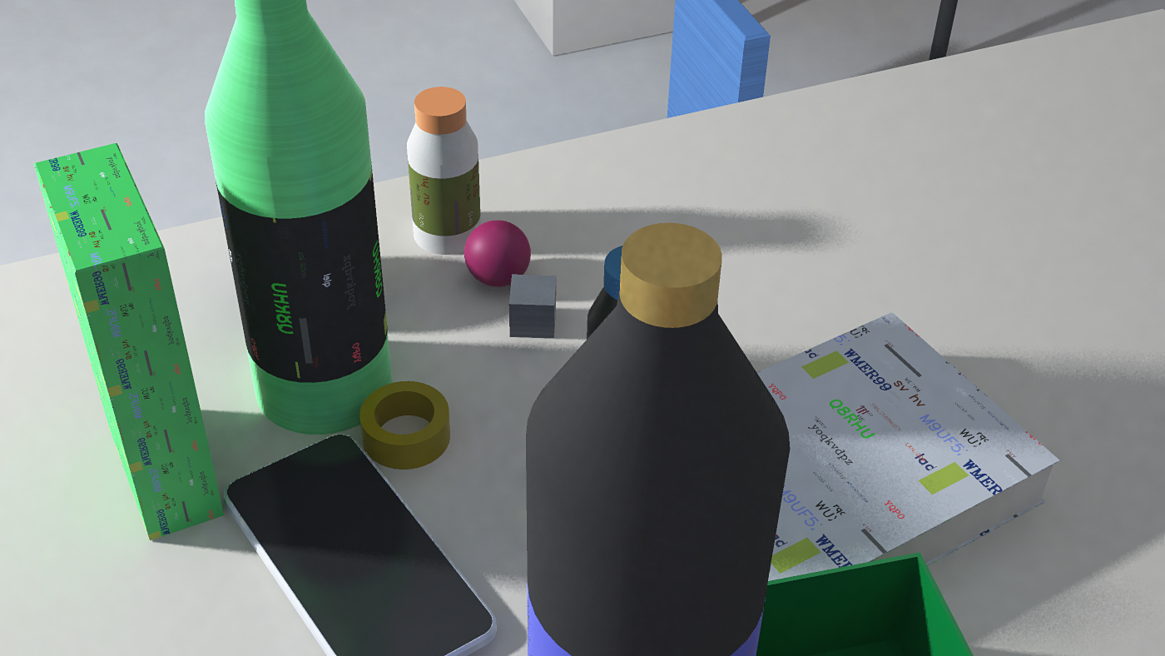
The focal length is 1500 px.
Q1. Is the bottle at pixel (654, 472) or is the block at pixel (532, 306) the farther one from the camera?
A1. the block

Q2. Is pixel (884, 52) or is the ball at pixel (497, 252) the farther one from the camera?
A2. pixel (884, 52)

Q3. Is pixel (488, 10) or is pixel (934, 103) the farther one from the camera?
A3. pixel (488, 10)

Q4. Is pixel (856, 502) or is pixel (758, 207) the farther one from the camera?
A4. pixel (758, 207)

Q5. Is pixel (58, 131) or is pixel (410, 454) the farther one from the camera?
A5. pixel (58, 131)

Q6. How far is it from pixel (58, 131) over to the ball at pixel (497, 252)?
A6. 180.9cm

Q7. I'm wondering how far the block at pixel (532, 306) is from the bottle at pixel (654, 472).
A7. 40.0cm

